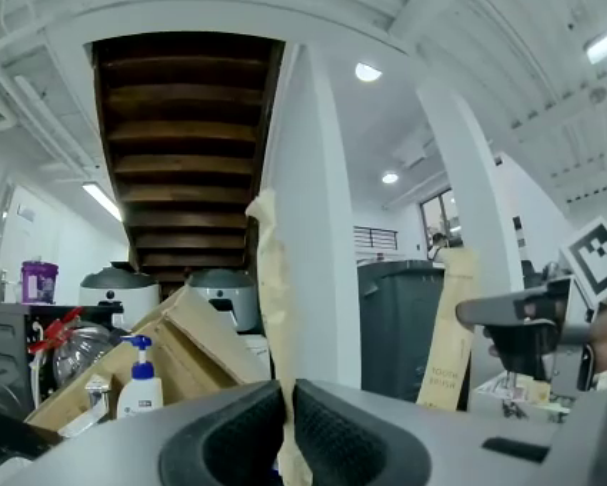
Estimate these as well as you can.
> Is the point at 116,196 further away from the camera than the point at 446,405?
Yes
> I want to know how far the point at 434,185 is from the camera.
Approximately 5.77m.
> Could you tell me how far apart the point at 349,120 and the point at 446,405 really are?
Somewhere around 5.01m.
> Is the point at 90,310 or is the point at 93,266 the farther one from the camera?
The point at 93,266 lies farther out.
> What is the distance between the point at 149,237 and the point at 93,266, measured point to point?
Roughly 1.50m in a straight line.
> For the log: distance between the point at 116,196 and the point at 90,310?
1.27m
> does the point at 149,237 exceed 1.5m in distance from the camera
Yes
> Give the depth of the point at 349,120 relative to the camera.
It's 4.30m away.
